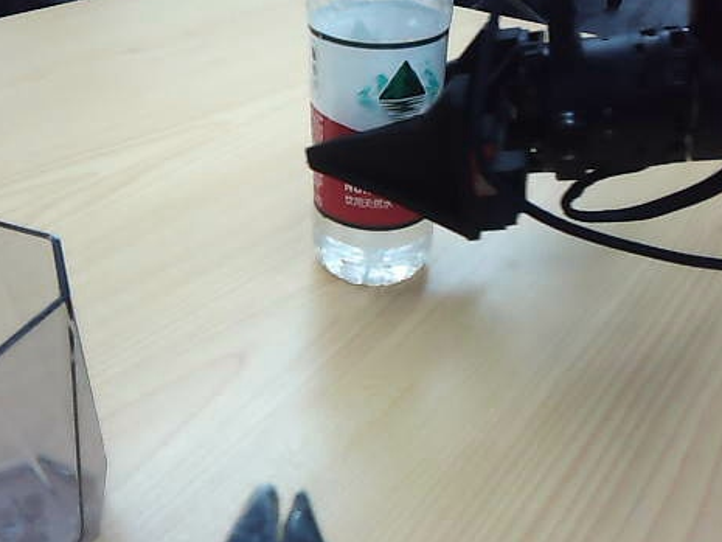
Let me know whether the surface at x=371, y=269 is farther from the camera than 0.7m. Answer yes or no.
No
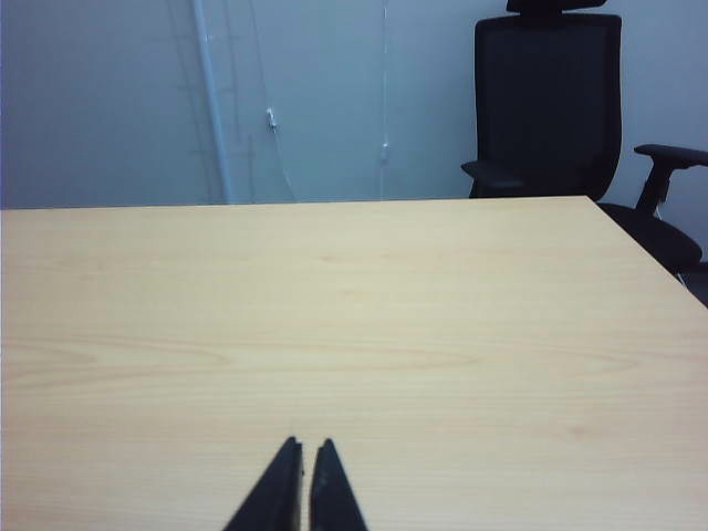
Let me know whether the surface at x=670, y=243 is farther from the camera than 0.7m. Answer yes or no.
Yes
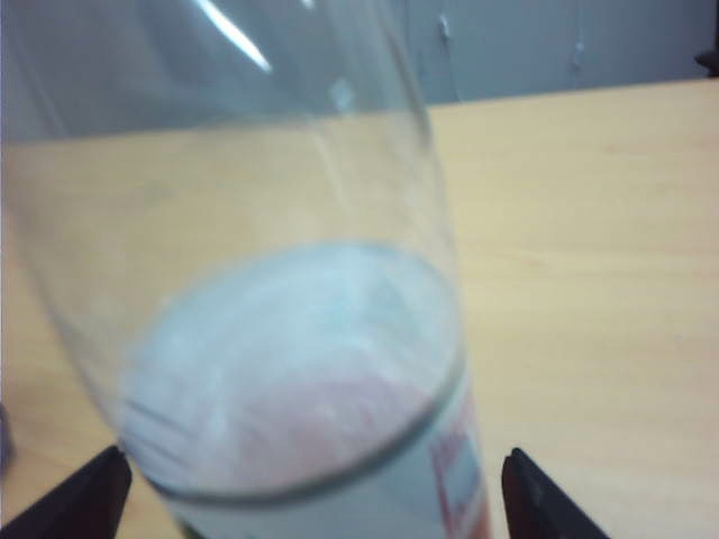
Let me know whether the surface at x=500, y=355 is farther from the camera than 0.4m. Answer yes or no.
No
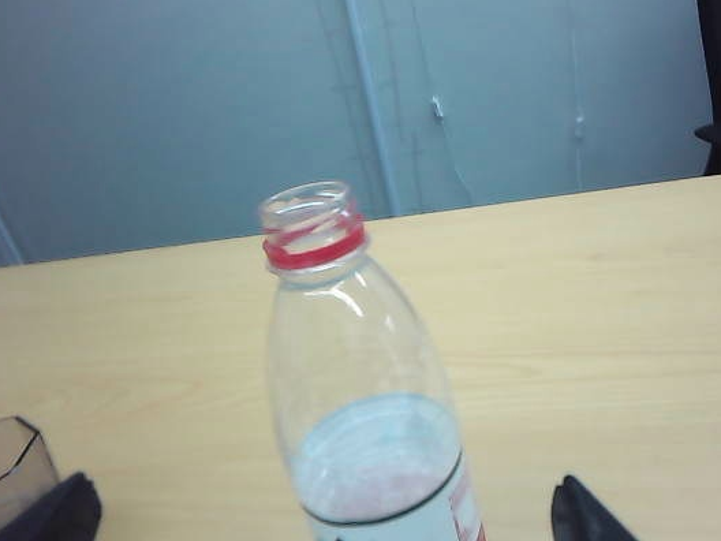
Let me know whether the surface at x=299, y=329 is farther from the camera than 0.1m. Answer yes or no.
Yes
